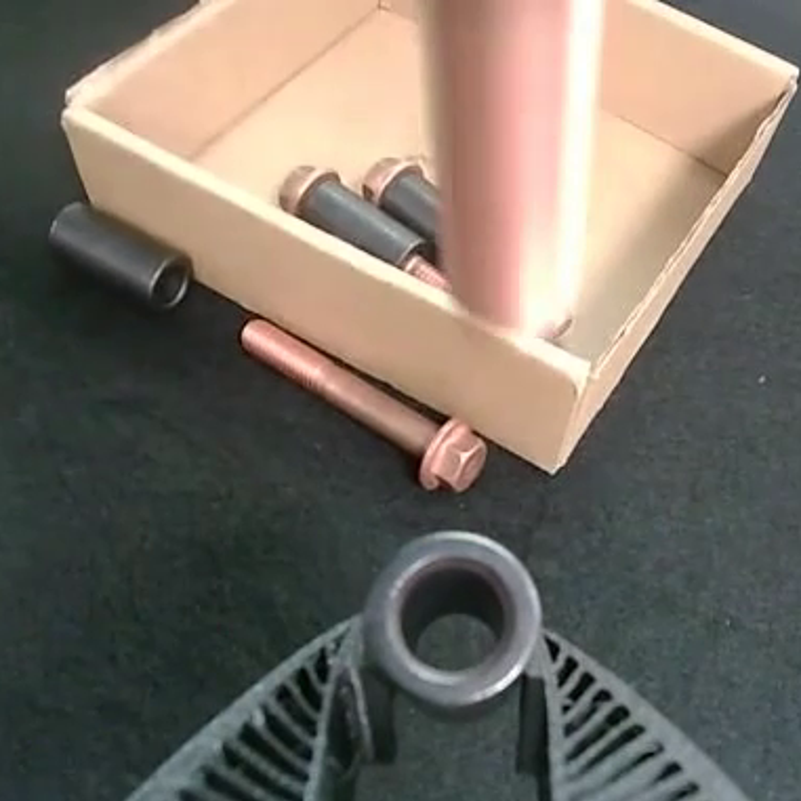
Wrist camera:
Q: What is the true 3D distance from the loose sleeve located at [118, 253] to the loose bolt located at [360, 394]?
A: roughly 7.6 cm
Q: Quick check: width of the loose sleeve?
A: roughly 1.6 cm
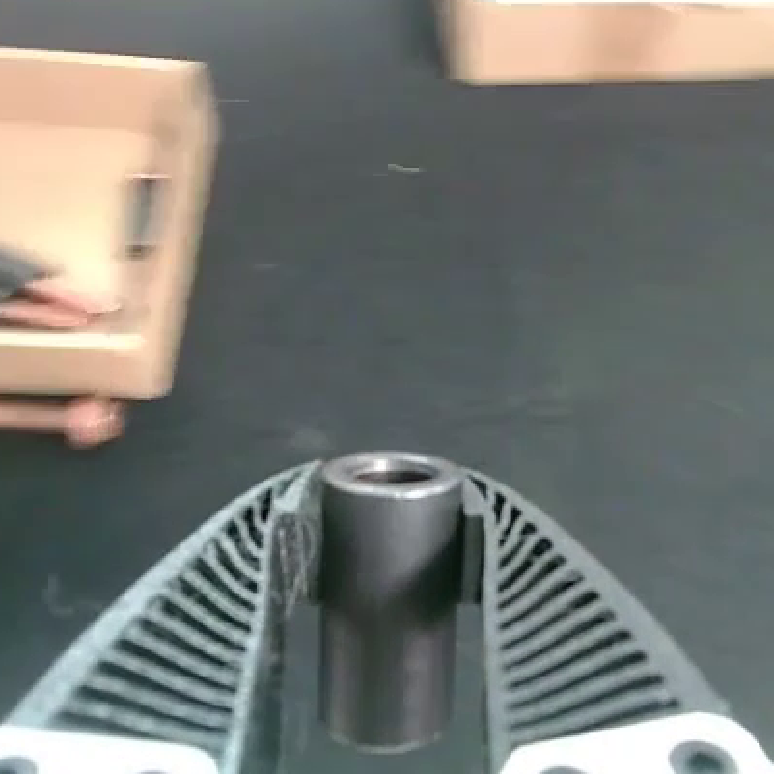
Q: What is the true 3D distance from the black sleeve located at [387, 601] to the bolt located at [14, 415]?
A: roughly 27.3 cm
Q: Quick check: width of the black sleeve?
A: roughly 2.1 cm
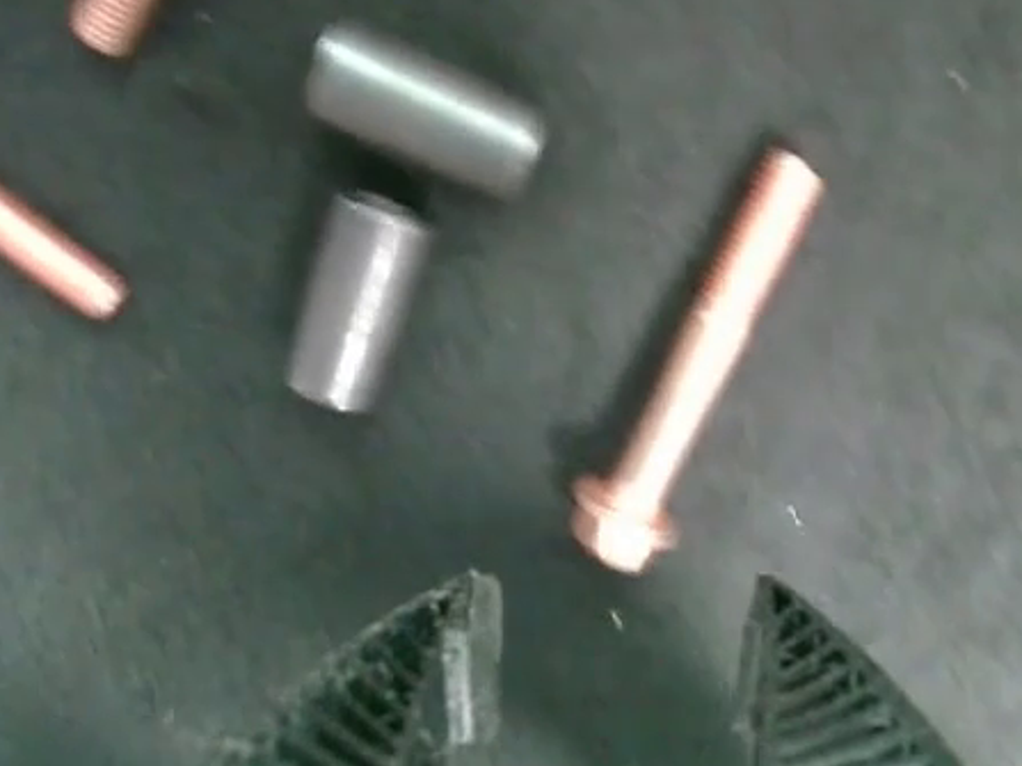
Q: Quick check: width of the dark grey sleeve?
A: roughly 1.7 cm
